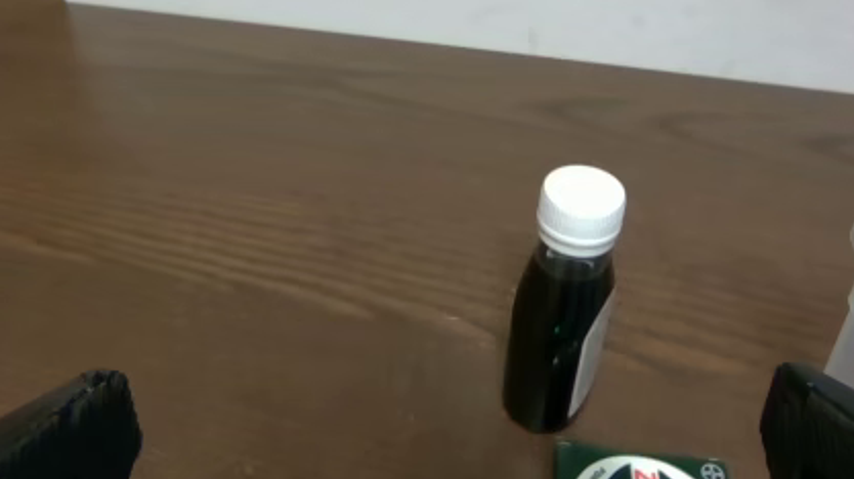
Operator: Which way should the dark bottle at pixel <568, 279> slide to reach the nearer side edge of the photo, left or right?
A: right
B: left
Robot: A
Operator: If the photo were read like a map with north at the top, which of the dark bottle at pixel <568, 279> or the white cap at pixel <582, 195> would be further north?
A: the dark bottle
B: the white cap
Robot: B
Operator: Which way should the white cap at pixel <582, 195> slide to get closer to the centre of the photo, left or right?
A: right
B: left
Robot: B
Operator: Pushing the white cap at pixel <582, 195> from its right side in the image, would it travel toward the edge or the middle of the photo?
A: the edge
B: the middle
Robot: B
